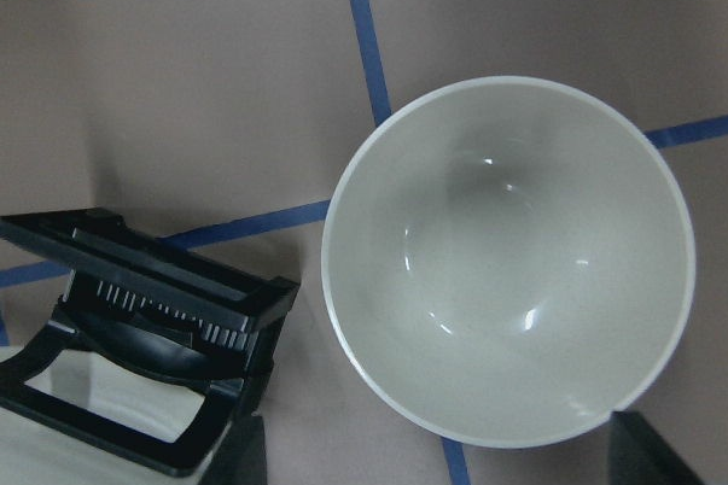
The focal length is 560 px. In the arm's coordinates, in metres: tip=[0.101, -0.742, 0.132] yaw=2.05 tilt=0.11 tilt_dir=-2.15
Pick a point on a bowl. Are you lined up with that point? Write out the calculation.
Bowl: pixel (508, 244)
Where the gripper would land: (429, 332)
Offset right in the image ~ 0.044 m
Offset up in the image ~ 0.043 m
Image right, in the arm's axes = (cos(yaw), sin(yaw)) = (cos(2.05), sin(2.05)) = (-0.461, 0.887)
Image up, in the arm's axes = (-sin(yaw), cos(yaw)) = (-0.887, -0.461)
Move = offset right * image right + offset up * image up = 0.044 * (-0.461, 0.887) + 0.043 * (-0.887, -0.461) = (-0.058, 0.019) m
Target = tip + move = (0.101, -0.742) + (-0.058, 0.019) = (0.043, -0.723) m
Length of the move = sqrt((-0.058)**2 + 0.019**2) = 0.061 m
Lined up (within 0.02 m)? 0.061 >= 0.02, so no
